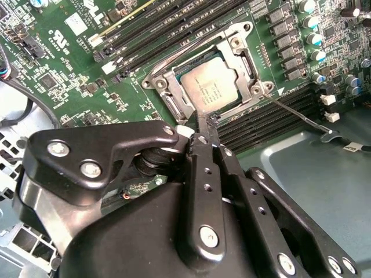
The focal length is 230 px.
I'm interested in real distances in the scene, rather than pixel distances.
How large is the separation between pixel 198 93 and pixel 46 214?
0.515 feet

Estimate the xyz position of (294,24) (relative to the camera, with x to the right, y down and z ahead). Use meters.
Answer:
(0.088, -0.090, 0.180)

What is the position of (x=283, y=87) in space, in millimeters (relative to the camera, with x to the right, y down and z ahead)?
(90, -46, 208)

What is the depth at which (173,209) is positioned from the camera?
0.077m

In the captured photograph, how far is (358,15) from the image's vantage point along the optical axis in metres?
0.177

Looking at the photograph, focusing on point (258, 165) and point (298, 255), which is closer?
point (298, 255)

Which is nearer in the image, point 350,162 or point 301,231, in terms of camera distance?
point 301,231

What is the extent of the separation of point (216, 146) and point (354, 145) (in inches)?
5.51

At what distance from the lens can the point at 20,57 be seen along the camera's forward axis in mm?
188

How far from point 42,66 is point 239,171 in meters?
0.183

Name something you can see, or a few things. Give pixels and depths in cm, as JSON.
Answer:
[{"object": "cpu cover", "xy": [247, 63], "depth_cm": 19.1}]

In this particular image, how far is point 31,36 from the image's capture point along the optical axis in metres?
0.179

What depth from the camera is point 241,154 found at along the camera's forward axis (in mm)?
246

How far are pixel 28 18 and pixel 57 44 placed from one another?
0.025 metres

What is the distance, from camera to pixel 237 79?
7.68 inches

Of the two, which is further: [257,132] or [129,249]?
[257,132]

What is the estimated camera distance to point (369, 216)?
0.153m

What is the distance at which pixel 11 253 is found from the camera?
0.196 m
